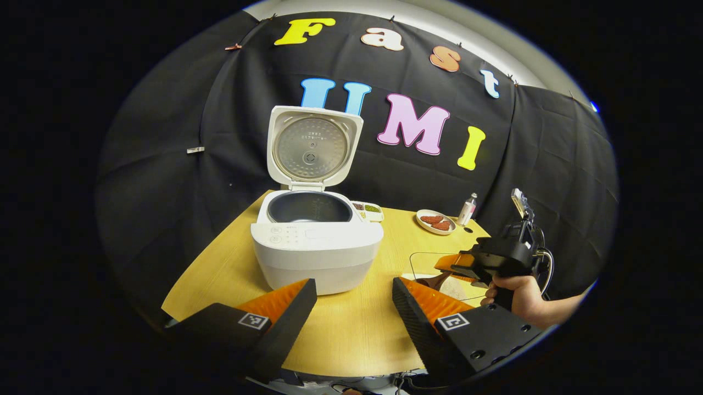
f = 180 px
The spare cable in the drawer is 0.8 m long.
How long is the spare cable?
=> The spare cable is 0.8 m long.
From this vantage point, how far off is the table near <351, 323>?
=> 26.3cm.
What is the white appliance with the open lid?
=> A rice cooker
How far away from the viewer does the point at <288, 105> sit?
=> 68.1cm.
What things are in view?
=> In view are a rice cooker, a plate of reddish-brown food, a small bottle, colorful letters, a table, gripper jaws, and a hand holding a black device.
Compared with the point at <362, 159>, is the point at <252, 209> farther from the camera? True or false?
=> False.
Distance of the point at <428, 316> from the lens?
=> 7.7cm.
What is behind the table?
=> A black curtain with colorful letters on it hangs behind the table.
